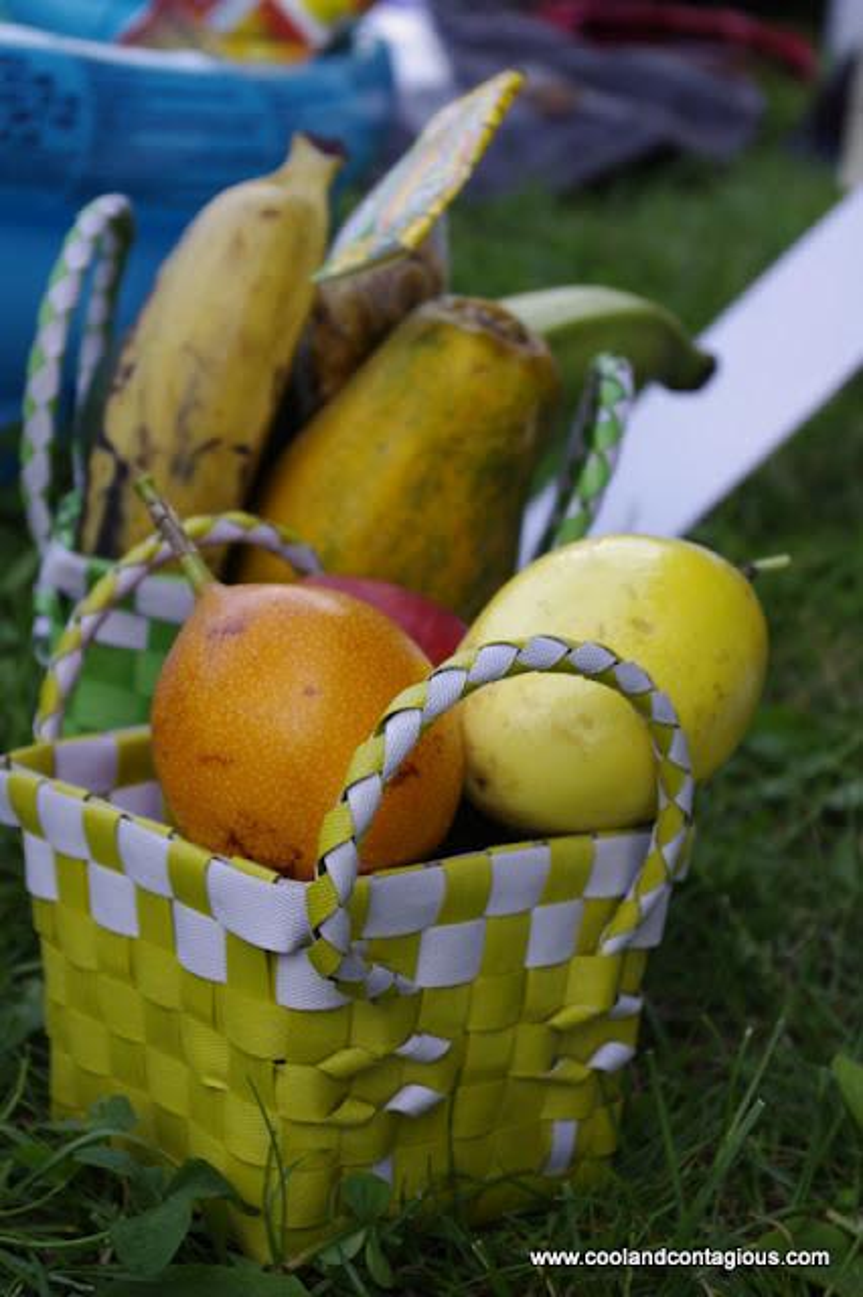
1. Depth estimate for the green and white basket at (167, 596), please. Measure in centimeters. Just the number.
64.5
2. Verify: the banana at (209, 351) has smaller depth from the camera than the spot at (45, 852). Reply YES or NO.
NO
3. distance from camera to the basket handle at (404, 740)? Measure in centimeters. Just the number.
50.7
